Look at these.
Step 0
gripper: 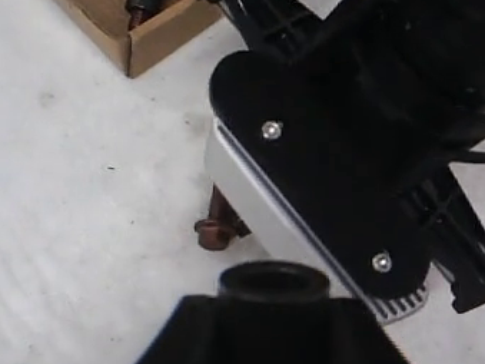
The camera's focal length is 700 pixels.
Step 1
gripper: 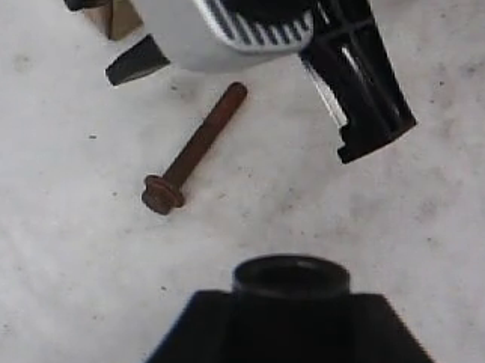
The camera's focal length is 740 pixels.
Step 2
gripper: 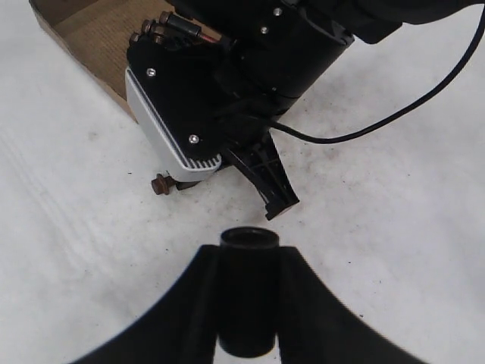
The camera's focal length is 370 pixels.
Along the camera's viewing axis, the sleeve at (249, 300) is 10.4 cm out.
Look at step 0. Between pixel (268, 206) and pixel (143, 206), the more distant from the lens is pixel (143, 206).
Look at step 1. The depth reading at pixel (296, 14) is 15.8 cm.
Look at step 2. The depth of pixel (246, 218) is 33.9 cm.
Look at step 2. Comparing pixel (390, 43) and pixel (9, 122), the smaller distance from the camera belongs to pixel (9, 122).
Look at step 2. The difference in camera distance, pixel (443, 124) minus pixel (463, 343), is 9.9 cm.
